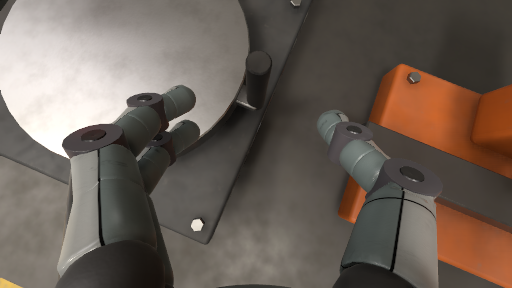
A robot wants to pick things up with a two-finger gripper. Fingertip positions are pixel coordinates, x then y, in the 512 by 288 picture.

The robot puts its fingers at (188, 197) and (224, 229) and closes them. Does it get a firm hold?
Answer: No

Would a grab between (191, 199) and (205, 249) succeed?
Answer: Yes

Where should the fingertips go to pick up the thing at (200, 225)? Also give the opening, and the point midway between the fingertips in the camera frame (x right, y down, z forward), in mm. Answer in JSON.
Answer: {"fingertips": [[189, 210], [208, 237]], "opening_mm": 38, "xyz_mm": [-66, 93, 233]}

